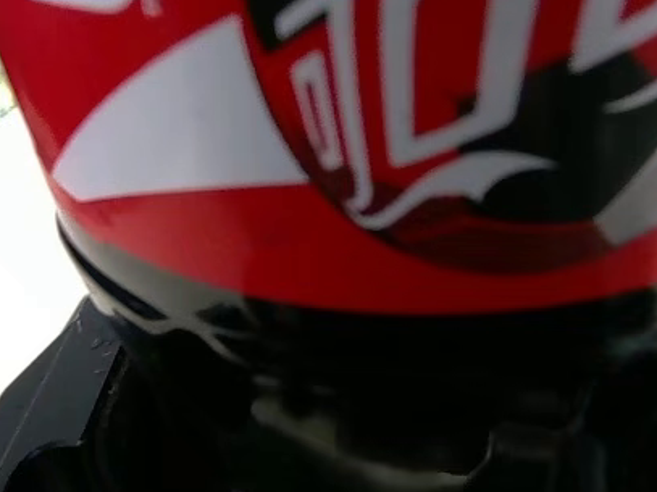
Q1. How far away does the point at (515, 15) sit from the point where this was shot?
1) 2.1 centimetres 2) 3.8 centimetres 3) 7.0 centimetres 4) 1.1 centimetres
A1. 2

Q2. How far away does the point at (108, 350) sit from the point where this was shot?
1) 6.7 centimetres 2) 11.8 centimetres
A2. 1

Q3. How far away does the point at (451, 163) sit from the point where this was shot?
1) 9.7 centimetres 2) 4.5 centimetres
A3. 2

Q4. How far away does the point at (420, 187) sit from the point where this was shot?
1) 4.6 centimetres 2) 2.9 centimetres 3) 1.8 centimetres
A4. 1

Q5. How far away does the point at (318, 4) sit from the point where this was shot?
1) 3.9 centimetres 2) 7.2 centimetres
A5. 1

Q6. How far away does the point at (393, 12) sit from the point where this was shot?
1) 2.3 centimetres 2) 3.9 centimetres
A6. 2

